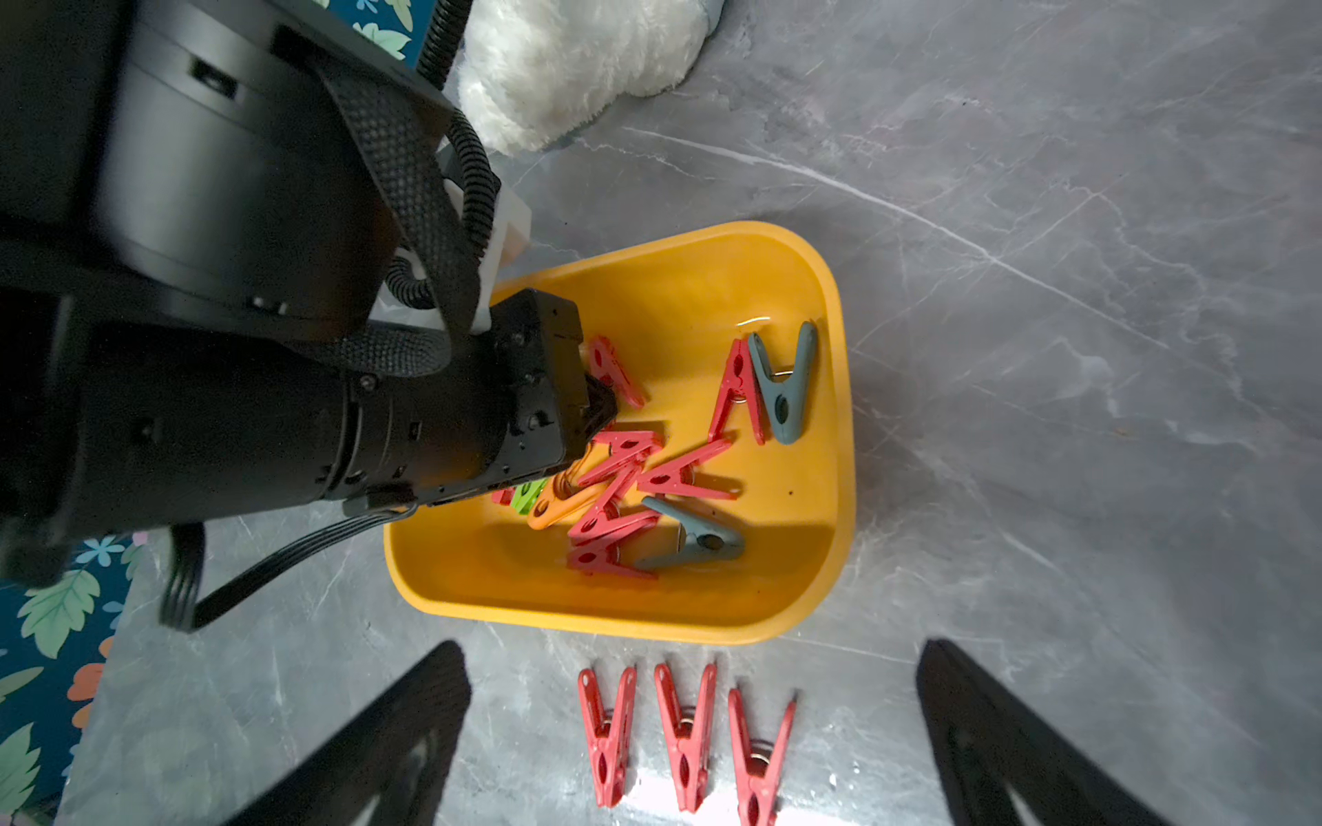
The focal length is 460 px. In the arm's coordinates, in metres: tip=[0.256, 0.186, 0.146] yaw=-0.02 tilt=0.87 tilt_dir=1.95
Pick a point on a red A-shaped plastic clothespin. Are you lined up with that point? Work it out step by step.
Red A-shaped plastic clothespin: at (608, 735)
Going straight down, the gripper lands at: (770, 629)
Offset right in the image: about -0.097 m
Offset up in the image: about -0.055 m
Image right, in the arm's axes = (cos(yaw), sin(yaw)) = (cos(-0.02), sin(-0.02)) = (1.000, -0.020)
Image up, in the arm's axes = (-sin(yaw), cos(yaw)) = (0.020, 1.000)
Move = offset right * image right + offset up * image up = -0.097 * (1.000, -0.020) + (-0.055) * (0.020, 1.000) = (-0.098, -0.053) m
Target = tip + move = (0.256, 0.186) + (-0.098, -0.053) = (0.158, 0.133) m
Distance to move = sqrt((-0.098)^2 + (-0.053)^2) = 0.111 m
Lined up (within 0.02 m)? 0.111 >= 0.02, so no
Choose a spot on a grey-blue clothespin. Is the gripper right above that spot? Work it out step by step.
Grey-blue clothespin: at (782, 394)
Going straight down, the gripper lands at: (770, 629)
Offset right in the image: about -0.001 m
Offset up in the image: about 0.096 m
Image right, in the arm's axes = (cos(yaw), sin(yaw)) = (cos(-0.02), sin(-0.02)) = (1.000, -0.020)
Image up, in the arm's axes = (-sin(yaw), cos(yaw)) = (0.020, 1.000)
Move = offset right * image right + offset up * image up = -0.001 * (1.000, -0.020) + 0.096 * (0.020, 1.000) = (0.001, 0.096) m
Target = tip + move = (0.256, 0.186) + (0.001, 0.096) = (0.257, 0.282) m
Distance to move = sqrt(0.001^2 + 0.096^2) = 0.096 m
Lined up (within 0.02 m)? 0.096 >= 0.02, so no
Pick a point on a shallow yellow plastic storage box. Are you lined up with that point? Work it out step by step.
Shallow yellow plastic storage box: at (672, 297)
Going straight down, the gripper lands at: (770, 629)
Offset right in the image: about -0.052 m
Offset up in the image: about 0.147 m
Image right, in the arm's axes = (cos(yaw), sin(yaw)) = (cos(-0.02), sin(-0.02)) = (1.000, -0.020)
Image up, in the arm's axes = (-sin(yaw), cos(yaw)) = (0.020, 1.000)
Move = offset right * image right + offset up * image up = -0.052 * (1.000, -0.020) + 0.147 * (0.020, 1.000) = (-0.049, 0.148) m
Target = tip + move = (0.256, 0.186) + (-0.049, 0.148) = (0.207, 0.334) m
Distance to move = sqrt((-0.049)^2 + 0.148^2) = 0.156 m
Lined up (within 0.02 m)? 0.156 >= 0.02, so no
